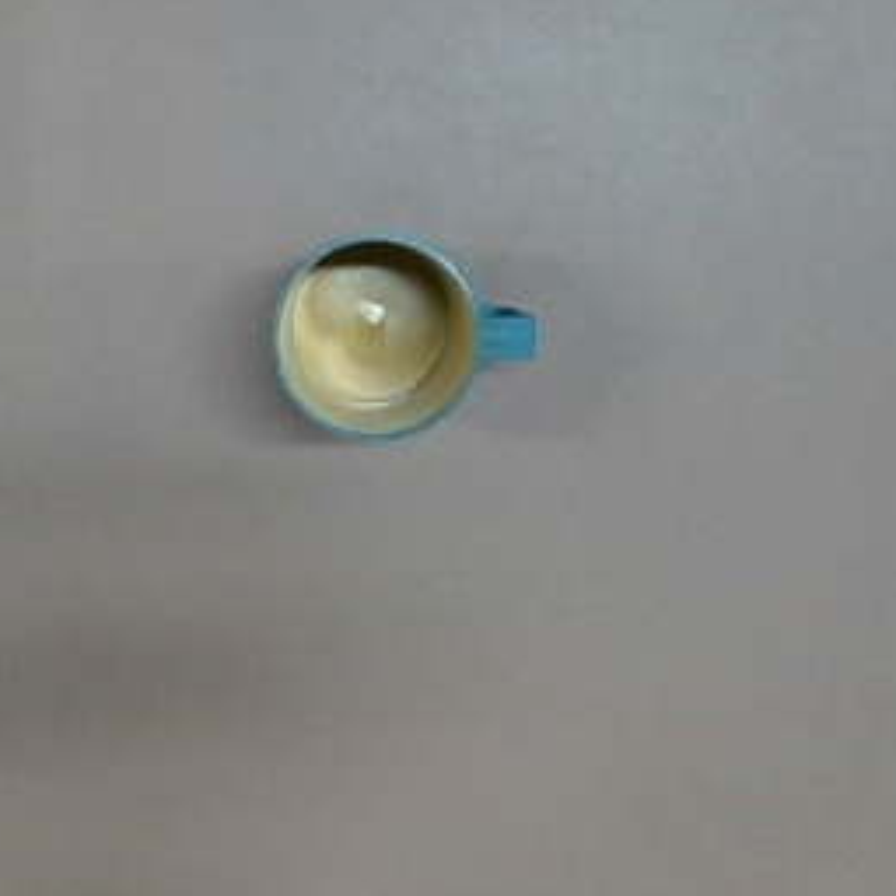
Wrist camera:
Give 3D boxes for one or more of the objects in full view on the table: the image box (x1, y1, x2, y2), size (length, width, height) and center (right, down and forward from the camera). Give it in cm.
blue mug: [273, 234, 536, 441], [10.1, 8.8, 5.1], [-2.6, -5.2, 60.3] cm

